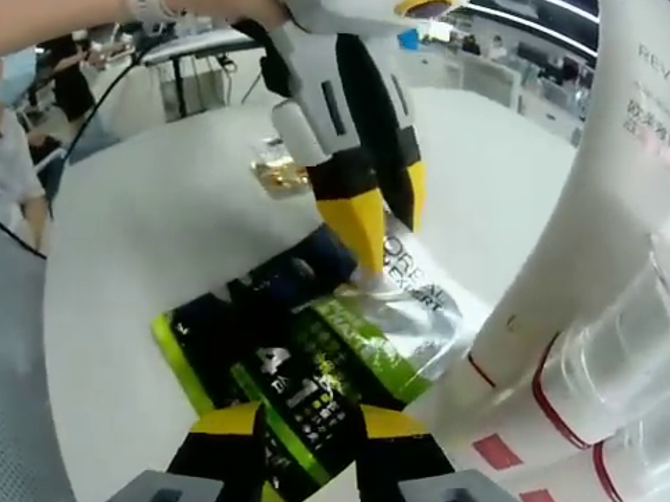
Query: between the spot at pixel 267,204 and the spot at pixel 523,75 which is further from camera
Tell me briefly.
Result: the spot at pixel 523,75
Query: For this image, is the spot at pixel 117,171 less than 480 millimeters away from the camera?
Result: yes
Query: Compared with the spot at pixel 154,235, is the spot at pixel 537,201 closer to the camera?
Result: no
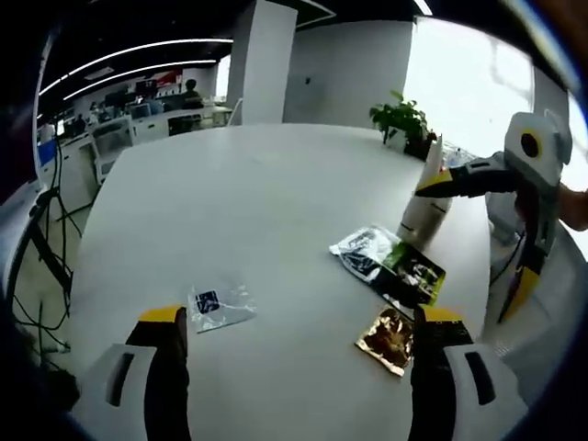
Query: between the spot at pixel 418,91 and the spot at pixel 329,118 which is further from camera
Tell me briefly.
Result: the spot at pixel 329,118
Query: For this image, is the spot at pixel 195,277 less than 100 millimeters away from the camera?
Result: no
Query: Compared with the spot at pixel 142,304, is the spot at pixel 237,203 closer to the camera?
Result: no
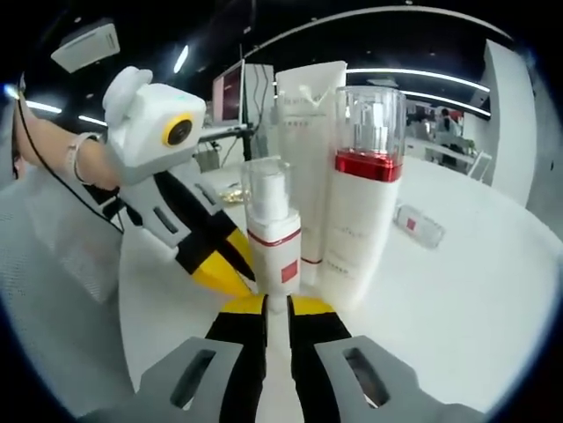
Query: between the spot at pixel 270,353 and the spot at pixel 398,161 which is further from camera
Tell me briefly.
Result: the spot at pixel 270,353
Query: For this image, is the spot at pixel 189,262 less than 50 millimeters away from the camera?
Result: no
